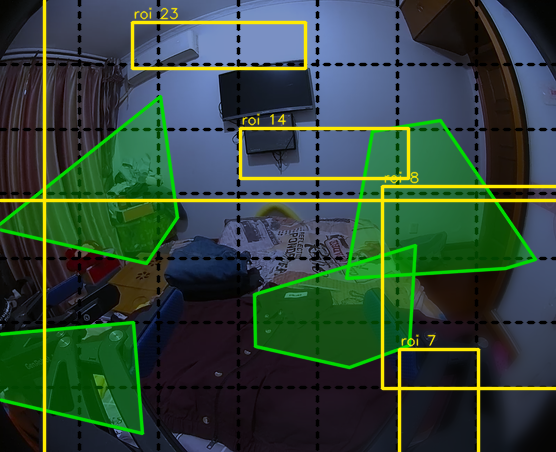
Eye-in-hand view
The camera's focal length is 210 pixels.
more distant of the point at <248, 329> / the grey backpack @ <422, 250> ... the grey backpack @ <422, 250>
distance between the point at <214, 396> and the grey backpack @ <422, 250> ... 5.5 feet
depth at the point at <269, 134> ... 5.0 feet
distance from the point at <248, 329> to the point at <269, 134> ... 4.7 feet
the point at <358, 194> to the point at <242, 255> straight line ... 4.3 feet
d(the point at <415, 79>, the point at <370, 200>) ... 4.0 feet
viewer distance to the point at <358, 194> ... 5.4 feet
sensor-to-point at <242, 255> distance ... 2.2 feet
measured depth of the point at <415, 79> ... 3.8 feet
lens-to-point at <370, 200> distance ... 5.4 feet
